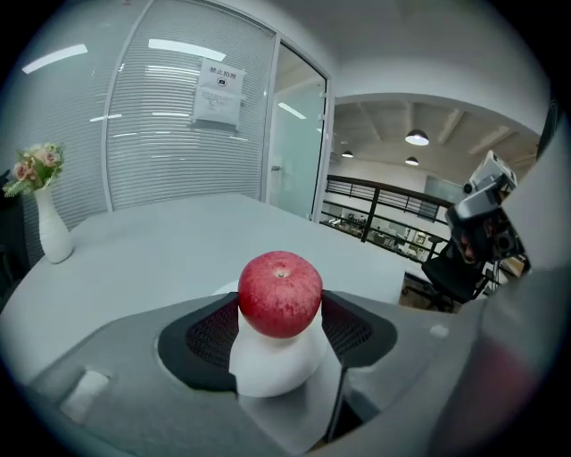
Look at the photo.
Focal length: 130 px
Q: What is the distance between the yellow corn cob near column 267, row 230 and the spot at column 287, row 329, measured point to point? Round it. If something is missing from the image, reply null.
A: null
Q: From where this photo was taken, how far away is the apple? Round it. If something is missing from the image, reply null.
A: approximately 0.08 m
